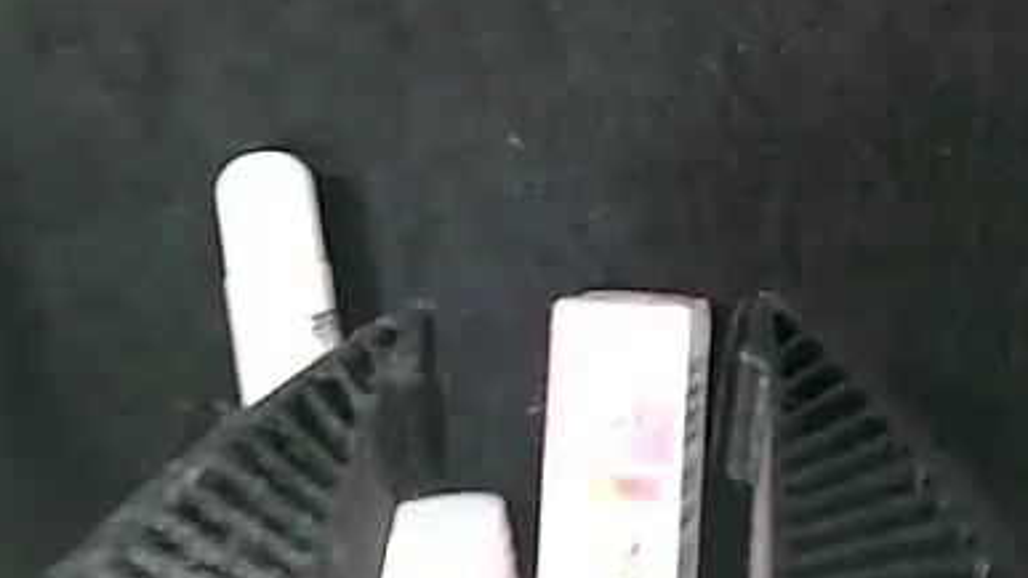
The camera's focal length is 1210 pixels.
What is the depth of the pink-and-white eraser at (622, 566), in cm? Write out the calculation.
Actual size ≈ 1.8 cm
Edge pixels: (539, 562), (696, 570)
Apparent size = √((696 - 539)² + (570 - 562)²) = 157 px
Distance from the camera = focal length · actual size / apparent size = 1210 · 1.8 / 157 = 13.9 cm
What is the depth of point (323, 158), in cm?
16.9
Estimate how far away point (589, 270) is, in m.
0.16
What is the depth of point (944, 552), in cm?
9.5
